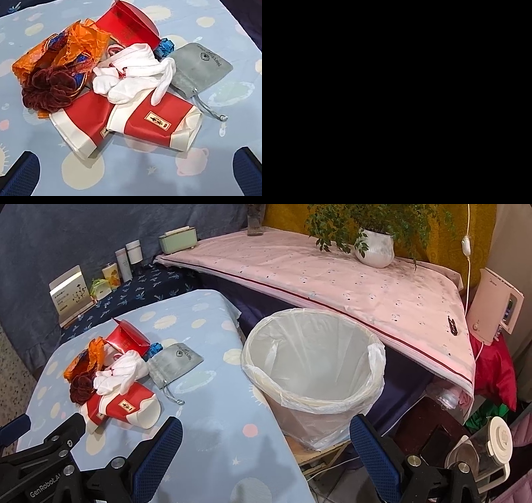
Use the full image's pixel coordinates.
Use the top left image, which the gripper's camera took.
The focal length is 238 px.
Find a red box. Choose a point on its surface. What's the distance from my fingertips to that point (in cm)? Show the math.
Where the fingertips would meet: at (134, 143), depth ≈ 13.1 cm
Red box: at (130, 20), depth ≈ 33.8 cm
Forward = object depth - fingertip depth = 33.8 - 13.1 = 20.7 cm
Right of the fingertips ≈ -0.6 cm
Down from the fingertips ≈ -12.3 cm
Distance = √(forward² + right² + down²) = √(20.7² + (-0.6)² + (-12.3)²) = 24.1 cm
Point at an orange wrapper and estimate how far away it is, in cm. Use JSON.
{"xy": [64, 54], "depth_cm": 33.2}
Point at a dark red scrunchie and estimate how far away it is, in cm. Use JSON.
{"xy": [49, 93], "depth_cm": 28.5}
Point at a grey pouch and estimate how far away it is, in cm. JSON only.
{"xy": [199, 70], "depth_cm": 32.7}
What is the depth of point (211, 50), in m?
0.370
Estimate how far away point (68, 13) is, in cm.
49.6
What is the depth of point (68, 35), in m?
0.320
